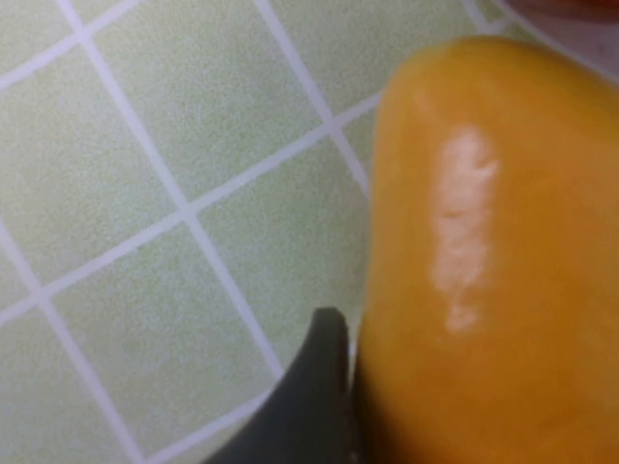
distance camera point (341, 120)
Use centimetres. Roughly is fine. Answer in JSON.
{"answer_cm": 15}

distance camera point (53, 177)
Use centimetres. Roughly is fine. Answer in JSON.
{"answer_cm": 16}

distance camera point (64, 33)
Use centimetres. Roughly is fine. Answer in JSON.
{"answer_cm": 15}

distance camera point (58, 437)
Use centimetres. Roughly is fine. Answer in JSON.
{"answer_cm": 16}

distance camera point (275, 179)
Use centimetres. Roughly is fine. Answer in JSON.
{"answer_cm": 15}

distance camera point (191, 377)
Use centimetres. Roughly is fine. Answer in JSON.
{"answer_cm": 16}

